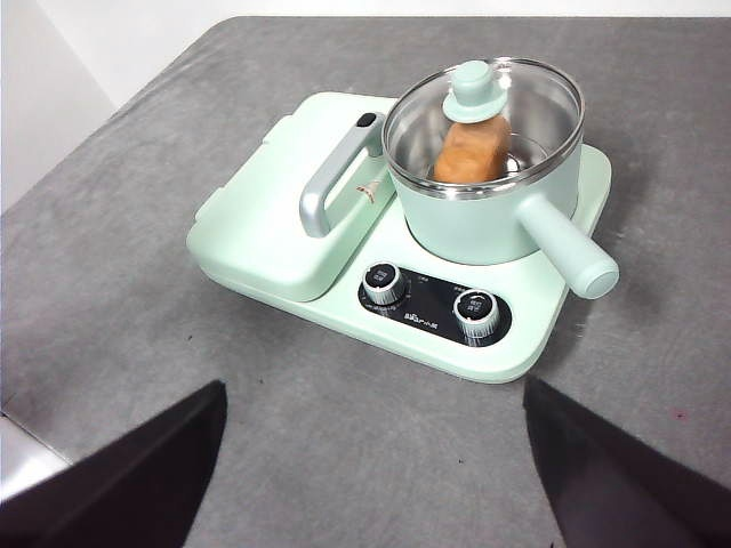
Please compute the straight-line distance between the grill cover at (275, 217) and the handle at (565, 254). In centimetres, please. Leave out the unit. 27
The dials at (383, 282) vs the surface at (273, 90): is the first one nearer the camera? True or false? true
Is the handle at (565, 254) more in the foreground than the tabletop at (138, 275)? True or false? true
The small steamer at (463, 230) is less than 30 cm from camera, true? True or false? false
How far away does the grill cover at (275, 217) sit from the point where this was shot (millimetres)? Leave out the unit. 486
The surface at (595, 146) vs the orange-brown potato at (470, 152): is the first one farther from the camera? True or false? true
